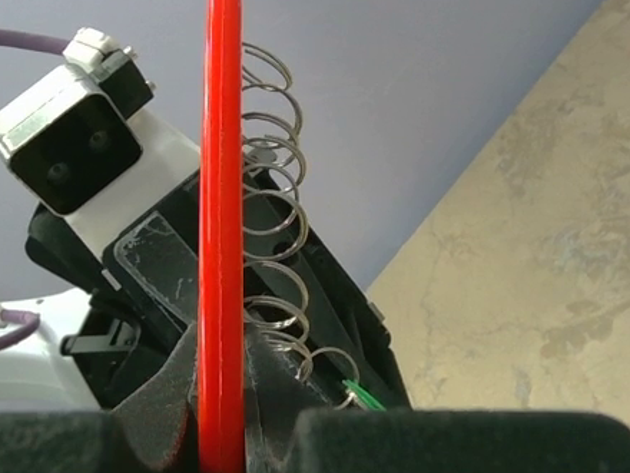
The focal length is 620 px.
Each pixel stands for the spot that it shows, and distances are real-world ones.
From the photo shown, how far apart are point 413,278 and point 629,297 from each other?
267 millimetres

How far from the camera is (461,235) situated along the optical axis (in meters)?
0.666

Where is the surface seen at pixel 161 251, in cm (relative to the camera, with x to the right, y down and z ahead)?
(-5.4, 0.5, 21.5)

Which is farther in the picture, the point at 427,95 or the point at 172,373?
the point at 427,95

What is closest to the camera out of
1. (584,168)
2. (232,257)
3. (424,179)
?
(232,257)

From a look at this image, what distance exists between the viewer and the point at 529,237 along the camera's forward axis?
578 millimetres

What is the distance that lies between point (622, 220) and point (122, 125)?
0.412 m

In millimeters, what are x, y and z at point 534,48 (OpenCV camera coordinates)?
(242, -211, 719)

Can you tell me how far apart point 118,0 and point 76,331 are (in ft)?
1.388

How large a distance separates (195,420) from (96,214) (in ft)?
0.528

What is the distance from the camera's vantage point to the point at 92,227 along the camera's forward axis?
227 mm

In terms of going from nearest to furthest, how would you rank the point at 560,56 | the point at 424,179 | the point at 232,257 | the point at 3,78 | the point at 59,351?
1. the point at 232,257
2. the point at 59,351
3. the point at 3,78
4. the point at 560,56
5. the point at 424,179

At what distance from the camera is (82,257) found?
300 mm

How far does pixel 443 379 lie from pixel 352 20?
1.256 ft

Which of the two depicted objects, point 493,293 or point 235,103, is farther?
point 493,293

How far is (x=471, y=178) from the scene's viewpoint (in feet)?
2.339

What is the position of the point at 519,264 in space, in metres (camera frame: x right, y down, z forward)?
(0.174, 0.023, 0.569)

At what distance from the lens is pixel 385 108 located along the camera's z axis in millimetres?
723

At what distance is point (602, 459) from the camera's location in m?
0.035

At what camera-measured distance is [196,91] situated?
0.683 meters

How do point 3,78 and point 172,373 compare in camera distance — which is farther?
point 3,78

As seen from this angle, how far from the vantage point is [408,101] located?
0.723 meters
